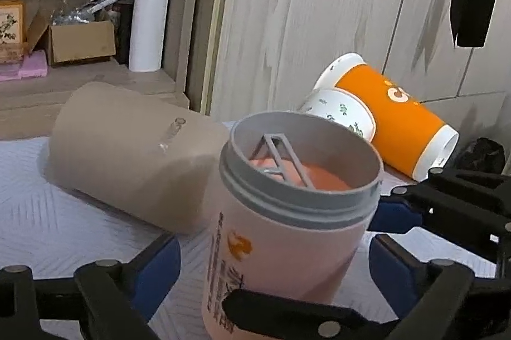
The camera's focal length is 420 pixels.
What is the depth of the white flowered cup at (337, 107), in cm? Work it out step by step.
True size ≈ 6.3 cm
Opposite edges: (309, 95), (375, 124)
Size in pixels = √((375 - 309)² + (124 - 95)²) = 72 px
Distance from the camera = focal length · true size / size in pixels = 420 · 6.3 / 72 = 36.8 cm
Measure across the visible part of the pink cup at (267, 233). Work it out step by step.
True size ≈ 5.3 cm
Opposite edges: (214, 227), (357, 244)
Size in pixels = √((357 - 214)² + (244 - 227)²) = 144 px
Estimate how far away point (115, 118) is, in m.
0.231
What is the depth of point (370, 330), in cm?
11.7
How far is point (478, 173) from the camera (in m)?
0.193
